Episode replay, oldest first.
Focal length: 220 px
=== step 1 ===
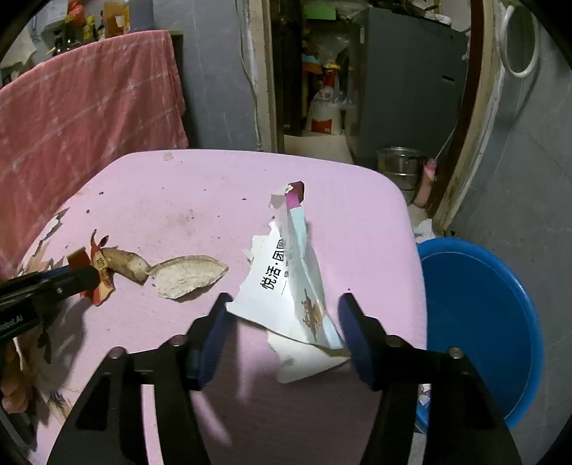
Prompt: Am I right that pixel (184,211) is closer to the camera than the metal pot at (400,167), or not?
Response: Yes

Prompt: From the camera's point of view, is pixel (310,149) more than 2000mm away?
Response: No

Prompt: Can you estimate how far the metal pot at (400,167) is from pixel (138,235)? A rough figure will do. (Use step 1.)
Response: ~910mm

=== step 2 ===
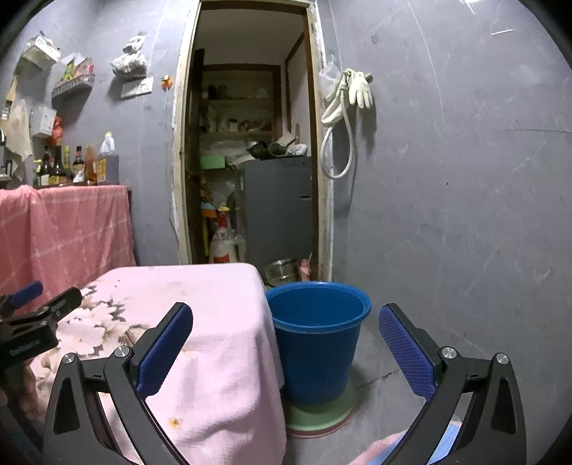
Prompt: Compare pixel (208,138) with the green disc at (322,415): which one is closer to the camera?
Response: The green disc at (322,415)

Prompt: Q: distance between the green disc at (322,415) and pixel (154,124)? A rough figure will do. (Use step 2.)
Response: ~1294mm

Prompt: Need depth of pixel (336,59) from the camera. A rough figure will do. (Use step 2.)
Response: ~962mm

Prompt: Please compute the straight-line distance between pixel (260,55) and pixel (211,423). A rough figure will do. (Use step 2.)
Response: ~2645mm

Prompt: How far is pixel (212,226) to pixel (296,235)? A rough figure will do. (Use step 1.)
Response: ~85mm

